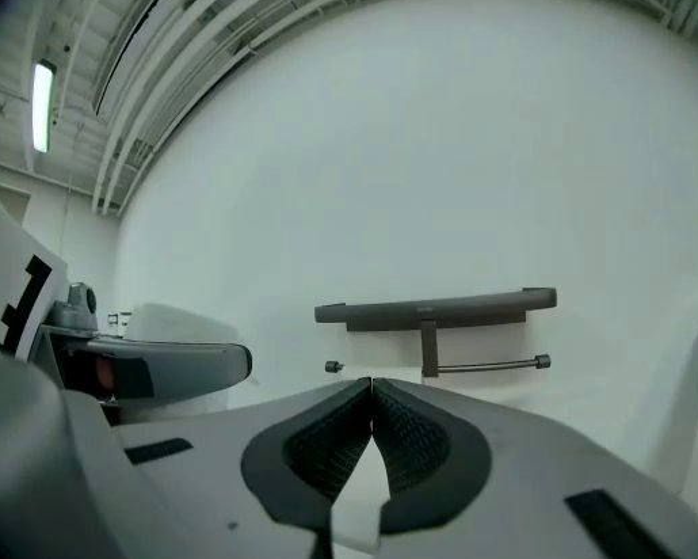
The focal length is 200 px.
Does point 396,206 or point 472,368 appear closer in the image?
point 472,368

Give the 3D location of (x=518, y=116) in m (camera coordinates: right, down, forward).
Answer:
(0.317, -0.316, 0.247)

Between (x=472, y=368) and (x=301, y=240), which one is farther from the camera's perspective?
(x=301, y=240)

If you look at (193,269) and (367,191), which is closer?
(367,191)

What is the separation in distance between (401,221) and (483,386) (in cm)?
29.3

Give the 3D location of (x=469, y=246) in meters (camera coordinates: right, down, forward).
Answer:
(0.183, -0.051, 0.278)

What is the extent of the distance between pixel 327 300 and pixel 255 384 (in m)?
0.28

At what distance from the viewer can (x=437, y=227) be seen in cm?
30.2

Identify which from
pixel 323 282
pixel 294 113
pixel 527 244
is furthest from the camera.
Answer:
pixel 294 113

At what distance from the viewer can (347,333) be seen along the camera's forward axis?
351 mm

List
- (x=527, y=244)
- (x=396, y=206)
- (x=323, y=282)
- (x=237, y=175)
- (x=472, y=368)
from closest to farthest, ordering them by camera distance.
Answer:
1. (x=472, y=368)
2. (x=527, y=244)
3. (x=396, y=206)
4. (x=323, y=282)
5. (x=237, y=175)

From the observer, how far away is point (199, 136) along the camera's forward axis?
2.900 ft

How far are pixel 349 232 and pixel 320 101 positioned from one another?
44.1cm

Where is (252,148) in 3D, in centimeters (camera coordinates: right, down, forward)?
(-31.9, -41.7, 56.9)

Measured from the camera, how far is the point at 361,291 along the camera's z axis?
348mm

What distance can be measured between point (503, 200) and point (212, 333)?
29.32 inches

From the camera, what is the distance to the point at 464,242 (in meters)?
0.28

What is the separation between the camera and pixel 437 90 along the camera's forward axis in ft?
1.06

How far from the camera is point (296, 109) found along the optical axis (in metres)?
0.51

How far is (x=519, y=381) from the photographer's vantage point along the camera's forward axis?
8.85 inches

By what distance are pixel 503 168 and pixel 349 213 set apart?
28.7 cm

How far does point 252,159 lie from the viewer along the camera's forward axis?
552mm

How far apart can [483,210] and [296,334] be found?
0.40 metres
